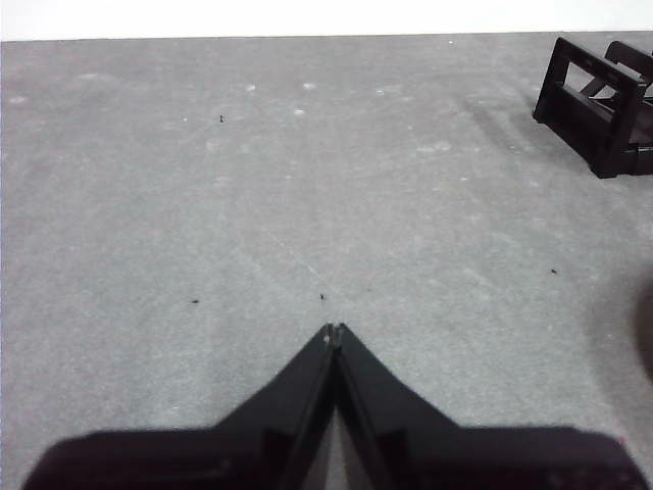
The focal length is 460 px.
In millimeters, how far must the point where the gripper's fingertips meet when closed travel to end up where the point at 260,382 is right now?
111

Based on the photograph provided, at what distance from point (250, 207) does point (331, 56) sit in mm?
340

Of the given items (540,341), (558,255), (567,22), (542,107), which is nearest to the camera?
(540,341)

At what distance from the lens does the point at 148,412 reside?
0.208 meters

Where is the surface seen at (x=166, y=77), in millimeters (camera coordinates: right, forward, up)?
(-187, 522, 189)

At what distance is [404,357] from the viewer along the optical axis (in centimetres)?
23.5

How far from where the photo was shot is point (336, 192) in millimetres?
351

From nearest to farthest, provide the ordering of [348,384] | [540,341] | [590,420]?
1. [348,384]
2. [590,420]
3. [540,341]

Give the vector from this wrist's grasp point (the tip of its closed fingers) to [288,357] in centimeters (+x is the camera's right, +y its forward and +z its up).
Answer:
(-2.4, 11.0, -2.7)

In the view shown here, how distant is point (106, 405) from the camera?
211mm

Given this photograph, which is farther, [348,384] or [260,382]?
[260,382]

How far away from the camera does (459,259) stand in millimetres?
295

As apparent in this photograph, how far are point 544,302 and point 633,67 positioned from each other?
26.2 cm

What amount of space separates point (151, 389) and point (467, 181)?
27.0cm

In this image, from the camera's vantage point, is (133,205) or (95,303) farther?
(133,205)

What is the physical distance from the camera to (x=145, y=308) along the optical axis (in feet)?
0.840

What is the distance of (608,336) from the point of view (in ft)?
0.821

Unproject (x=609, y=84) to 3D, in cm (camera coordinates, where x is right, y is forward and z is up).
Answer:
(21.3, 36.0, 12.5)

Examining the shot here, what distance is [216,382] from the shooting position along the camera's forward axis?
0.726 feet

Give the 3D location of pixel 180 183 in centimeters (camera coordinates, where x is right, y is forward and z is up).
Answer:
(-11.7, 35.4, 4.8)

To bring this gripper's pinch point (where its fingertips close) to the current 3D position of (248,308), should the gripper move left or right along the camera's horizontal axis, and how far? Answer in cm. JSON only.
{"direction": "left", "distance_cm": 4.9}

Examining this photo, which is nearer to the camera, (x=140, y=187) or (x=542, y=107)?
(x=140, y=187)

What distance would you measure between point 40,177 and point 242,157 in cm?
15.2

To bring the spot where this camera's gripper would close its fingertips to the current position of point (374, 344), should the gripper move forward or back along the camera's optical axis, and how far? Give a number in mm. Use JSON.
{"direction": "forward", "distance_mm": 118}

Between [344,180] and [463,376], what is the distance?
18.7cm

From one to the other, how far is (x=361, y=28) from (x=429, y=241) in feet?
1.561

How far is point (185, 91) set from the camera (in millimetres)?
492
